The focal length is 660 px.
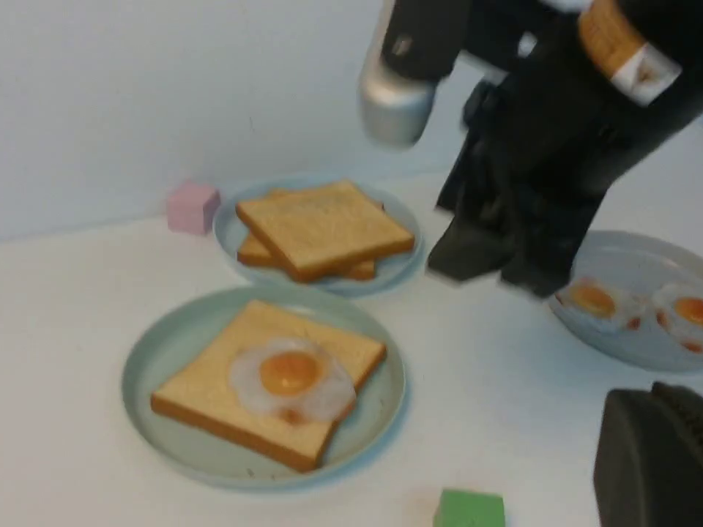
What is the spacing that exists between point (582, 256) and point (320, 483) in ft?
1.239

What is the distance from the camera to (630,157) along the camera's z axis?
0.819 feet

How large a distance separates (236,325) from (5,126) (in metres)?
0.245

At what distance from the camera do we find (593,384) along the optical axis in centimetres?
51.2

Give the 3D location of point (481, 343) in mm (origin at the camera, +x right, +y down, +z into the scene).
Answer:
(108, 67, 544)

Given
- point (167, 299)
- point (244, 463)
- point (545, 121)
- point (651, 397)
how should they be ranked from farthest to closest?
point (167, 299)
point (244, 463)
point (545, 121)
point (651, 397)

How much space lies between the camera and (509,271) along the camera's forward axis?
0.284 meters

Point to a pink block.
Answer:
(192, 206)

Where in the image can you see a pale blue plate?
(230, 234)

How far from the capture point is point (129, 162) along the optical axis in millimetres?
594

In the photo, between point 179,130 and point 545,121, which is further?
point 179,130

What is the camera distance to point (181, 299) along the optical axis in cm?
55.1

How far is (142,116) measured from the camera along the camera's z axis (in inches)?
22.64

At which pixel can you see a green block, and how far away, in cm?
[469, 508], 37.0 cm

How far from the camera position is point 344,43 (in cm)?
61.4

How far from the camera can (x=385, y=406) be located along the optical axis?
1.509ft

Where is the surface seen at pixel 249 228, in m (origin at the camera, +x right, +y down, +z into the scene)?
(-0.091, -0.031, 0.596)

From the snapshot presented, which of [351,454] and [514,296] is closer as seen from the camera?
[351,454]

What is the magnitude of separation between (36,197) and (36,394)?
0.644ft

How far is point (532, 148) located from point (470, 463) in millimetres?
251
